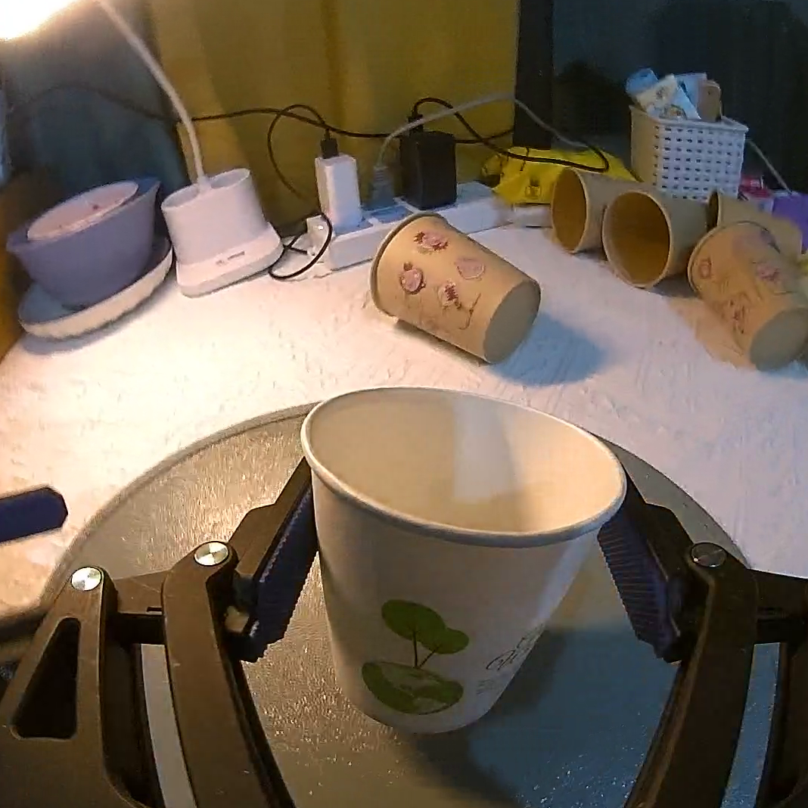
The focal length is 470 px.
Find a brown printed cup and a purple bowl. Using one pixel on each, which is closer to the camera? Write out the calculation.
Brown printed cup: at (458, 298), depth ≈ 24.7 cm
Purple bowl: at (88, 253), depth ≈ 28.5 cm
Depths: 24.7 < 28.5
Answer: brown printed cup
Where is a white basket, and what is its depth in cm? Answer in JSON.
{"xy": [689, 158], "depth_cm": 36.4}
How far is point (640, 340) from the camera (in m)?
0.282
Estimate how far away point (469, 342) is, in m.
0.253
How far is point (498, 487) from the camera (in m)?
0.122
